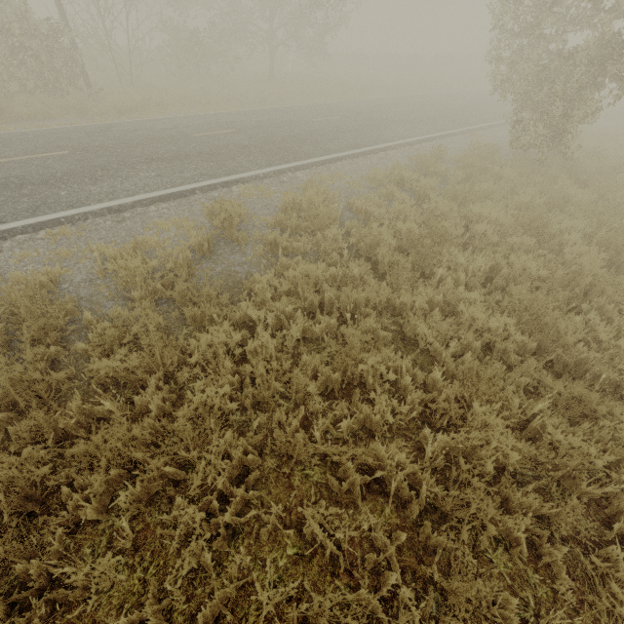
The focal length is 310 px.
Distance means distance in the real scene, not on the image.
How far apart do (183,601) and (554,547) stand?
3028 millimetres

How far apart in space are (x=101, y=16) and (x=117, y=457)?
20.8 meters

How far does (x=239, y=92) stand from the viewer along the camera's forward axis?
1720 centimetres

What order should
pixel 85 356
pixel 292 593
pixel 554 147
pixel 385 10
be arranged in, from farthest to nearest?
pixel 385 10
pixel 554 147
pixel 85 356
pixel 292 593

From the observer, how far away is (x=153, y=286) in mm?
4484

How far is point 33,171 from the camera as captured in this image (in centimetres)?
727

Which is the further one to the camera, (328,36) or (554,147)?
(328,36)

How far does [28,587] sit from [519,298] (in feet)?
19.8

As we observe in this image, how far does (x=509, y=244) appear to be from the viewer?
6.11 meters

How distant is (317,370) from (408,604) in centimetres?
216

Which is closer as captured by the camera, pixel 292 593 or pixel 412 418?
pixel 292 593

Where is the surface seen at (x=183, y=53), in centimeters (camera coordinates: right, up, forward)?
(-782, 1579, 1903)

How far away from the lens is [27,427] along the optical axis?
2.96 meters

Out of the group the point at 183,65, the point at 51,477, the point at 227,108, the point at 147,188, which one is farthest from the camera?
the point at 183,65

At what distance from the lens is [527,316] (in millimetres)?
4434

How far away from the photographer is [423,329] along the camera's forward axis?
13.6 ft

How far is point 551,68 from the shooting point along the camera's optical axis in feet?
33.4

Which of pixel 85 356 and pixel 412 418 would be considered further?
pixel 85 356

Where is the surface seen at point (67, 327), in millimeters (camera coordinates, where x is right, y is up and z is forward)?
(-2952, -183, 3771)

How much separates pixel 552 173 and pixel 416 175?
4107 mm

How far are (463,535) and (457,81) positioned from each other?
32.9 m

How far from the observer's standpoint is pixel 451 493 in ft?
8.46

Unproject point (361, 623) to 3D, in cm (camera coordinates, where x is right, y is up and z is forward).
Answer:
(35, -222, 222)
